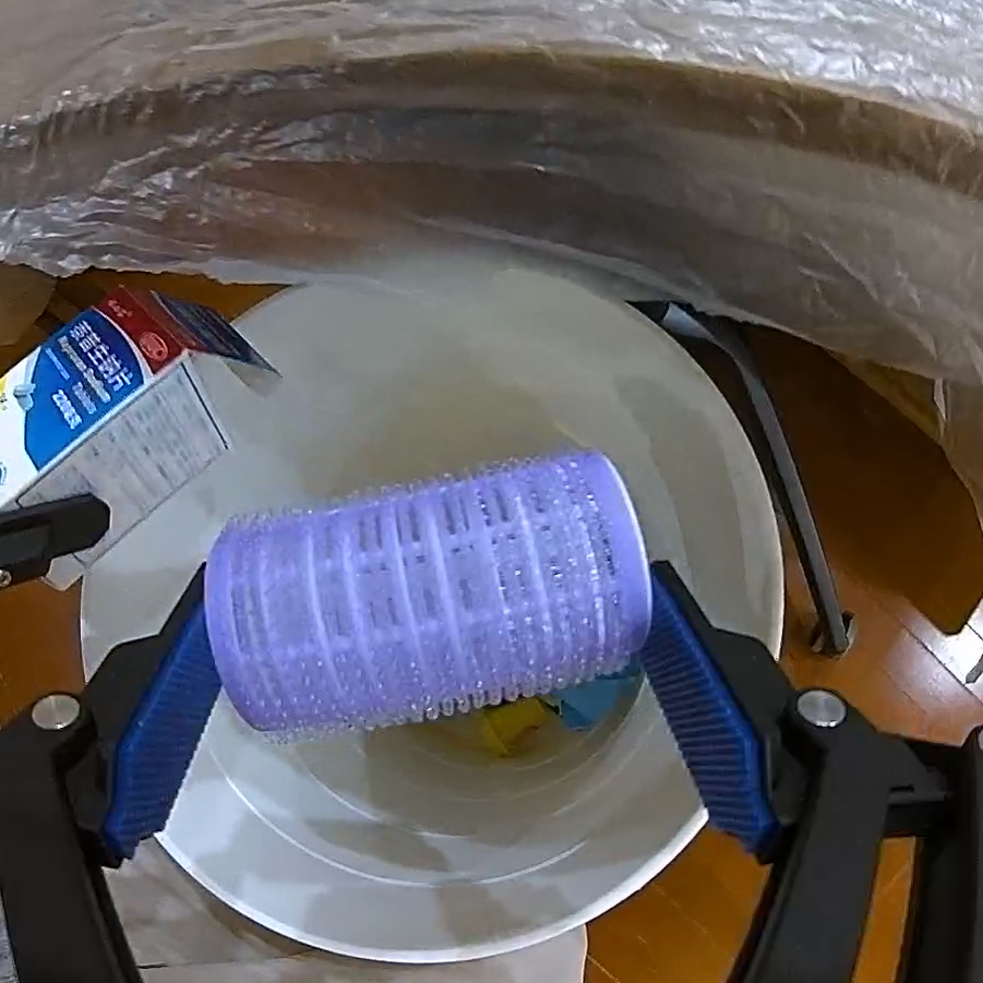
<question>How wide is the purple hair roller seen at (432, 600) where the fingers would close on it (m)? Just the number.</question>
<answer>0.037</answer>
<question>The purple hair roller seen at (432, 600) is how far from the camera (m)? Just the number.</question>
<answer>0.096</answer>
